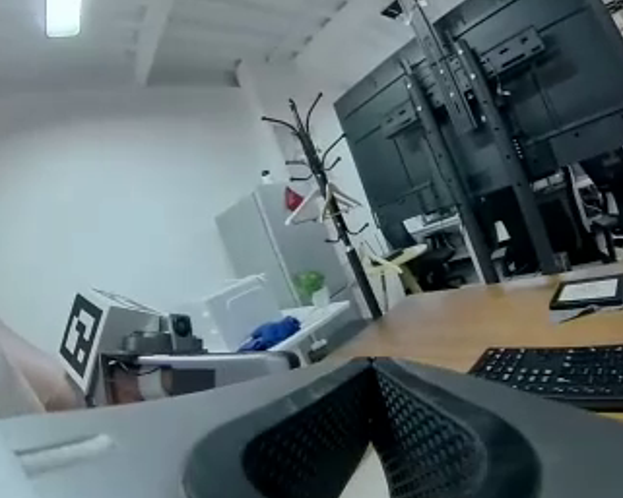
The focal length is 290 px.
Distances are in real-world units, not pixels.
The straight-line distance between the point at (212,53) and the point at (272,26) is 0.57 m.
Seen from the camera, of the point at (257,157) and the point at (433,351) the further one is the point at (257,157).
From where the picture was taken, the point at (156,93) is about 2.14 m away.
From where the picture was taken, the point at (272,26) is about 2.16 m away.
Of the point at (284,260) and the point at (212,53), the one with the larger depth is the point at (212,53).
